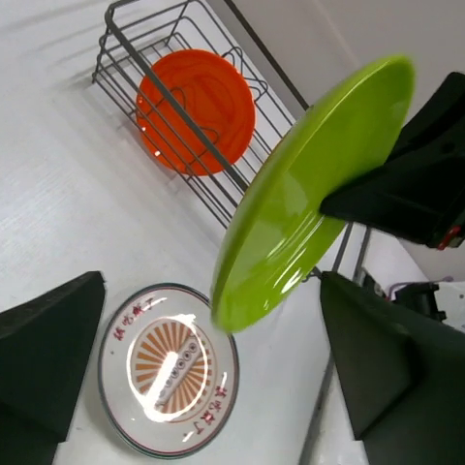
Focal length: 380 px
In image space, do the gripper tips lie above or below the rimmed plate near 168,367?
Above.
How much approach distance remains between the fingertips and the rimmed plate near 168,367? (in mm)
69
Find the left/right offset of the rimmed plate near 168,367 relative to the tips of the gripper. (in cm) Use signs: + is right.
-5.5
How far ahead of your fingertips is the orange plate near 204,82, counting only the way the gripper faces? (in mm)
341
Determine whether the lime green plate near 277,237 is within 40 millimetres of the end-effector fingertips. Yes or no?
No.
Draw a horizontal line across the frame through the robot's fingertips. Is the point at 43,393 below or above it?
Below.
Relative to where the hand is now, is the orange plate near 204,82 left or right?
left
